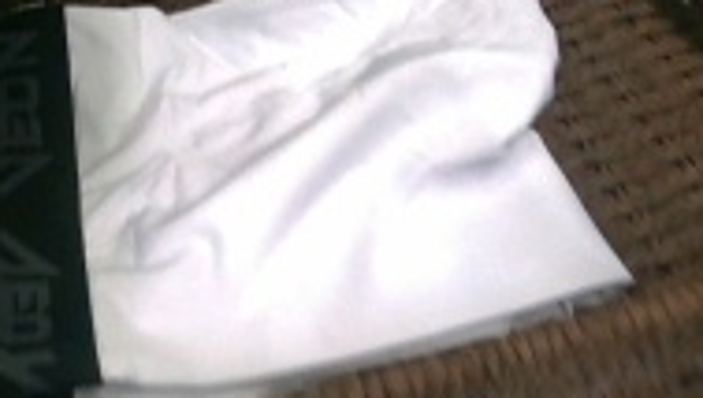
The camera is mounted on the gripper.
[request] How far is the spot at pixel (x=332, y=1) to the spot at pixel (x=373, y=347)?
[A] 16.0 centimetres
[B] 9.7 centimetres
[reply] A
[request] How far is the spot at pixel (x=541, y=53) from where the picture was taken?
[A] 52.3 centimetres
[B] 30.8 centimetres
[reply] B
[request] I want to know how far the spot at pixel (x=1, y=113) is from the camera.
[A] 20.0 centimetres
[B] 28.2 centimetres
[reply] B
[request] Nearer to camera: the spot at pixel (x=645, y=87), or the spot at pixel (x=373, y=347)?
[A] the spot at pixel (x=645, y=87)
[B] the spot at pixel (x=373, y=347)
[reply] B
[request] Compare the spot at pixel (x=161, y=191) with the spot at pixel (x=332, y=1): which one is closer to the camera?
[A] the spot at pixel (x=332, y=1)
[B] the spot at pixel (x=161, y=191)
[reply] B
